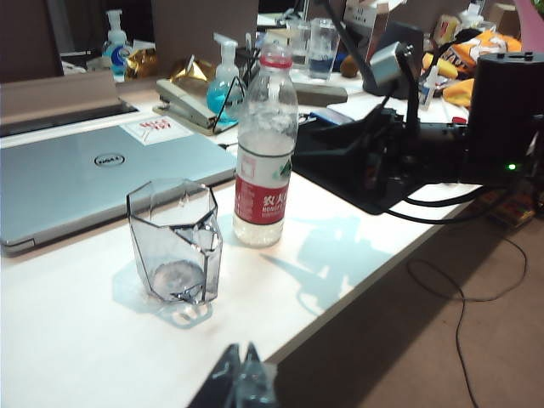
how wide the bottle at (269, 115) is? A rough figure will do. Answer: About 56 millimeters.
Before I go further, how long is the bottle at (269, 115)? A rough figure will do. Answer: About 222 millimeters.
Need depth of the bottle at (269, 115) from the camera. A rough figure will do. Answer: About 373 millimeters.
